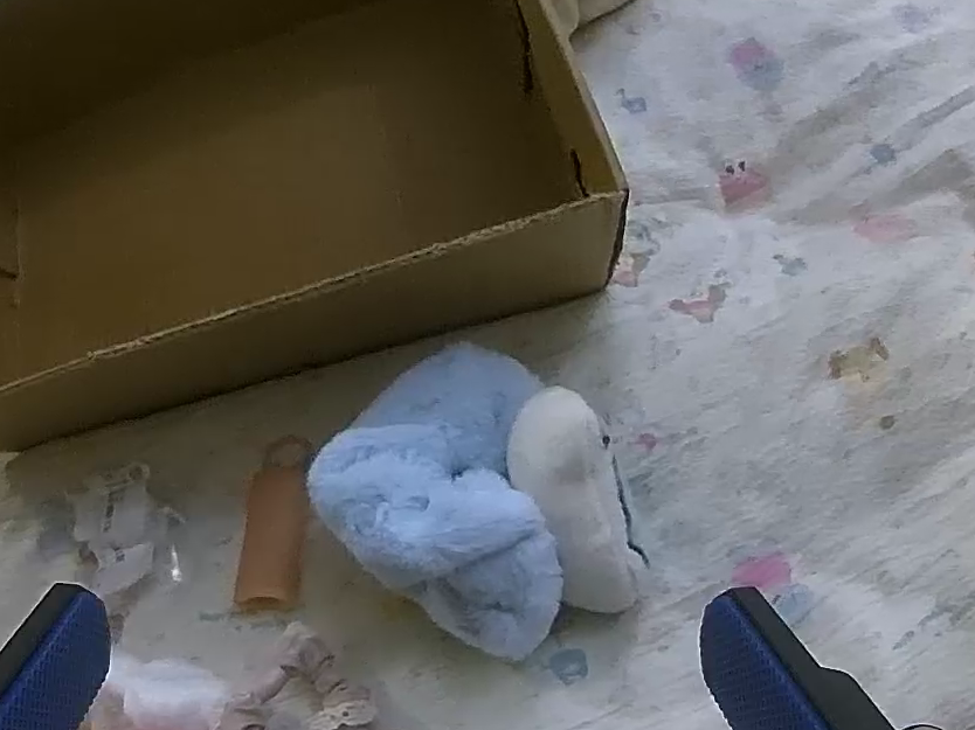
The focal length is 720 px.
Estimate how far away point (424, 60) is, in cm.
30.1
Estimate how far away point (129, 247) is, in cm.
31.9
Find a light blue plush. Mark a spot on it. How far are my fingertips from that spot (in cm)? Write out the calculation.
Where the fingertips would meet: pixel (414, 589), depth: about 12.9 cm
Light blue plush: pixel (410, 485), depth: about 17.9 cm
Ahead = object depth - fingertip depth = 17.9 - 12.9 = 5.0 cm
Right of the fingertips: about -0.1 cm
Down from the fingertips: about -1.3 cm
Total distance = sqrt(ahead^2 + right^2 + down^2) = sqrt(5.0^2 + (-0.1)^2 + (-1.3)^2) = 5.2 cm
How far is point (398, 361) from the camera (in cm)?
26.9
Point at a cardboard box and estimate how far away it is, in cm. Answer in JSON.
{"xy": [294, 120], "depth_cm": 31.1}
